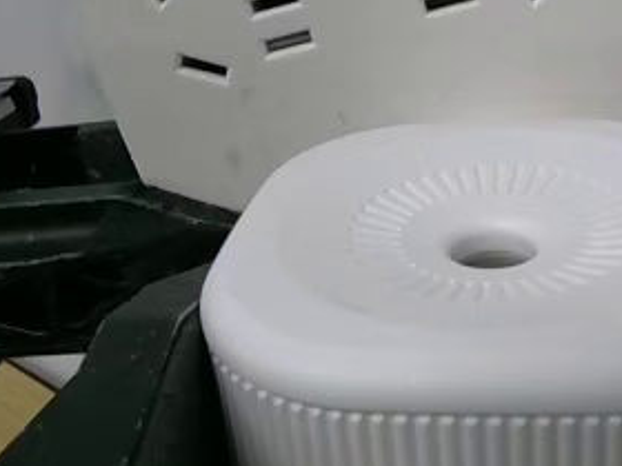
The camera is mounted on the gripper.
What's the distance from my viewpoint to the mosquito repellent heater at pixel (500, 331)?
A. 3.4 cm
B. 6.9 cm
B
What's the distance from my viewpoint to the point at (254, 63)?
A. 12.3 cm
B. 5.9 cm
A
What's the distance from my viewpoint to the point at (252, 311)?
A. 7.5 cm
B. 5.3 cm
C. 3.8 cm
A
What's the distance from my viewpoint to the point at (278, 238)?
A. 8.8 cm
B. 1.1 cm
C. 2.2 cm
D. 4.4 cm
A
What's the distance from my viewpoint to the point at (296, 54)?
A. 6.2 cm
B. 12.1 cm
B
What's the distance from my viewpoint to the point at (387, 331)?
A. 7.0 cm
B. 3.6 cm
A
